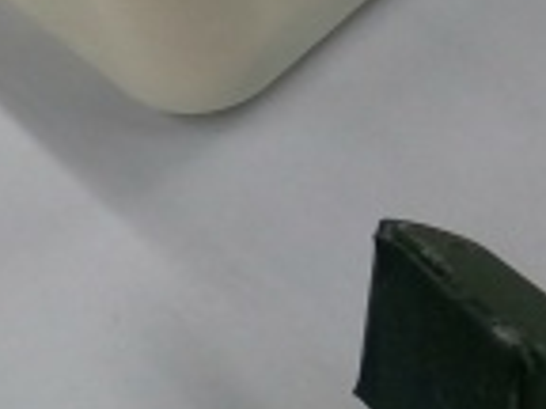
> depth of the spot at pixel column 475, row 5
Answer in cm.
around 20.3 cm
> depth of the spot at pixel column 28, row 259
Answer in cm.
around 17.2 cm
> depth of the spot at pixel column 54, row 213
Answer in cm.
around 17.8 cm
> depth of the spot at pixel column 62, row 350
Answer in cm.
around 16.0 cm
